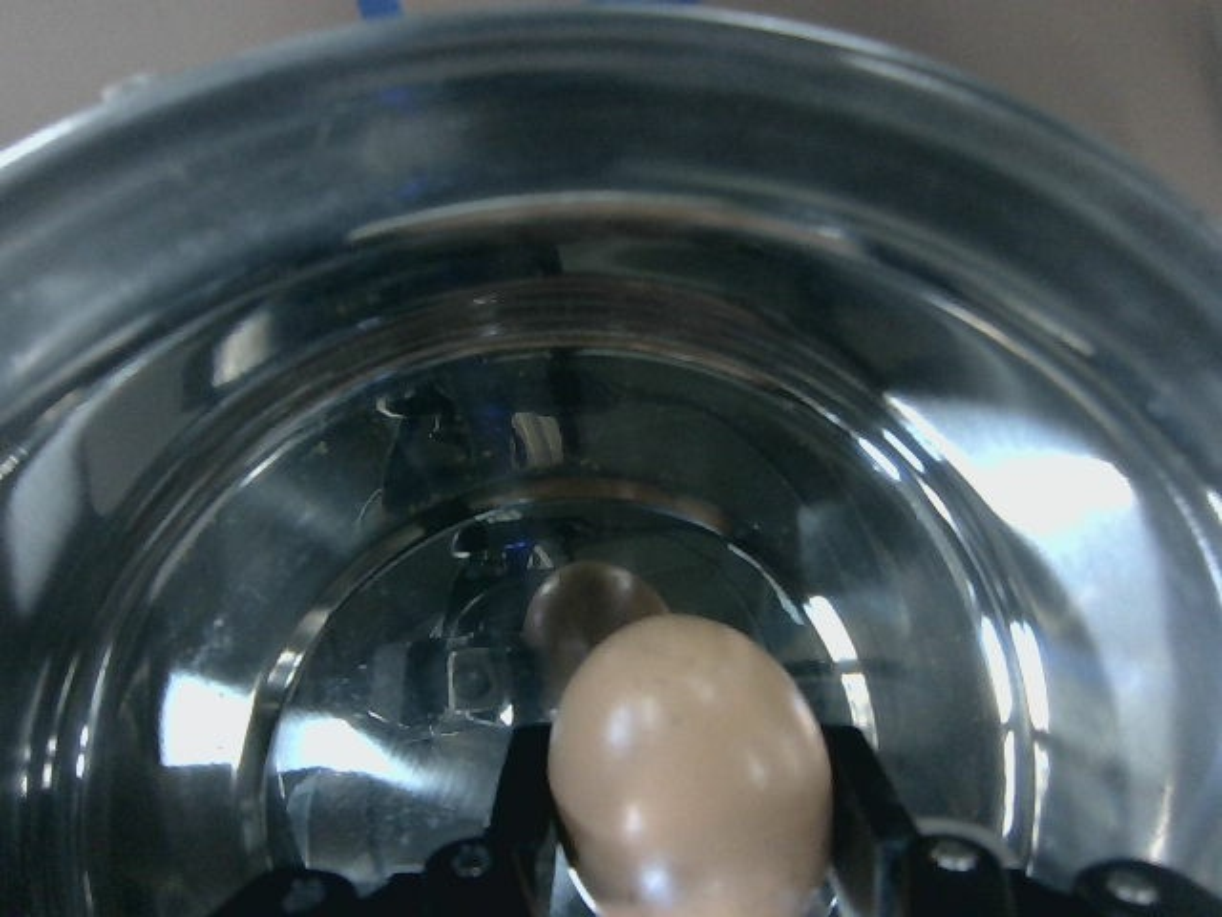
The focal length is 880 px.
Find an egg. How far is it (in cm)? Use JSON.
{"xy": [690, 772], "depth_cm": 13.2}
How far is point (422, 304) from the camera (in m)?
0.171
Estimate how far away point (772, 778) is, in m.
0.132
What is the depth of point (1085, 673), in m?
0.190
